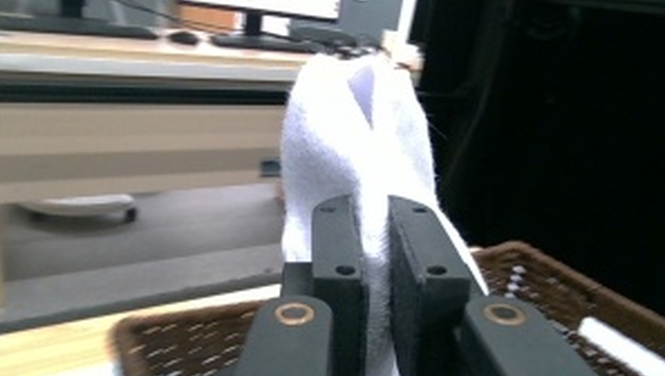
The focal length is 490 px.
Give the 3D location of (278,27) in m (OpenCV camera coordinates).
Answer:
(-0.220, -0.649, 1.998)

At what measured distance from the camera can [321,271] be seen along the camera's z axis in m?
0.079

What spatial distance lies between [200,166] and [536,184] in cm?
105.6

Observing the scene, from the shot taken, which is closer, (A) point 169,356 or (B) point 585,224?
(A) point 169,356

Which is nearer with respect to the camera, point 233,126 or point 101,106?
point 101,106

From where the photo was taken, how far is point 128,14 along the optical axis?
6.164 feet

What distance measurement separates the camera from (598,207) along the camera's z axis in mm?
1346

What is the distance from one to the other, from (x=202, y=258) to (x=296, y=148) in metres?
1.727

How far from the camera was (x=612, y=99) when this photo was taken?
130.5cm

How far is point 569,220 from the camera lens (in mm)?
1428

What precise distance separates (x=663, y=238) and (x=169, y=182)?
1363mm

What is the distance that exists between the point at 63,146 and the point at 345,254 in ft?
4.725

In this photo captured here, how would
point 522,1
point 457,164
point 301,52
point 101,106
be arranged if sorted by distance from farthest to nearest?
1. point 301,52
2. point 457,164
3. point 522,1
4. point 101,106

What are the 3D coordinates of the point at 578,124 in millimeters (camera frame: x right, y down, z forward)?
(694, -179, 1397)

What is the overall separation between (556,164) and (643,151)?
10.17 inches

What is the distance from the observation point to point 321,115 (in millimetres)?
119

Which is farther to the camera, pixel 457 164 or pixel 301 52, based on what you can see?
pixel 301 52

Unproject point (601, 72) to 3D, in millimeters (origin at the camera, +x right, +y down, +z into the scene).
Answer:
(719, -308, 1331)

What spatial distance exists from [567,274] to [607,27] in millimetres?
1117

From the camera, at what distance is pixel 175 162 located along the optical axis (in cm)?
149.7

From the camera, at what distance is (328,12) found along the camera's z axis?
74.79 inches

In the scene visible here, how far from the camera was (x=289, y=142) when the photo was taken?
0.415ft

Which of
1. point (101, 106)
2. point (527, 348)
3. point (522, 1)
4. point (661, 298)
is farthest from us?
point (522, 1)
